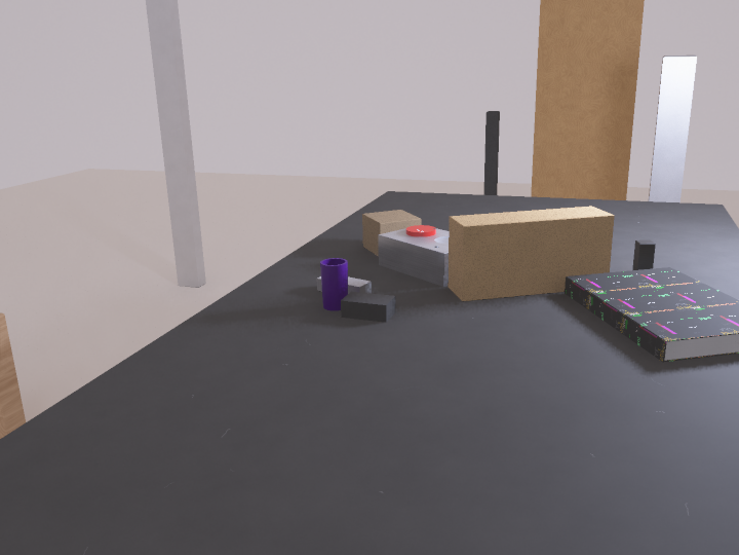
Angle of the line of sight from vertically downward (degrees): 72
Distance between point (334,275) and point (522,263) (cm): 26.0
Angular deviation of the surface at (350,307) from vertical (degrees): 1
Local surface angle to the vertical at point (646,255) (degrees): 0
